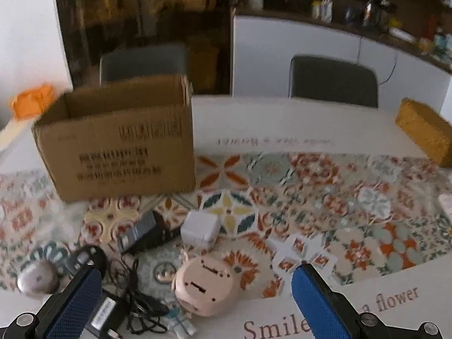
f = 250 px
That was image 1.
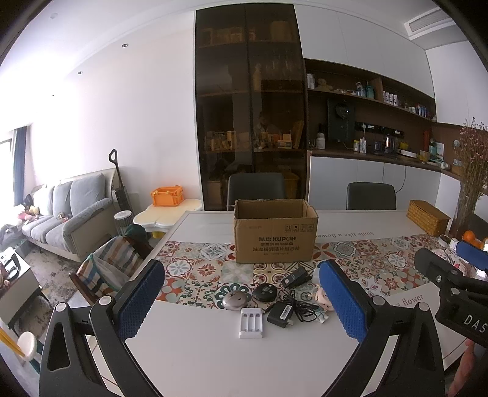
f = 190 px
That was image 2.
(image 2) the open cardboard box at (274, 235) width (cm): 22.9
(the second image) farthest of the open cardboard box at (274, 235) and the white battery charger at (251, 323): open cardboard box
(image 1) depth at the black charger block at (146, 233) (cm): 29.6
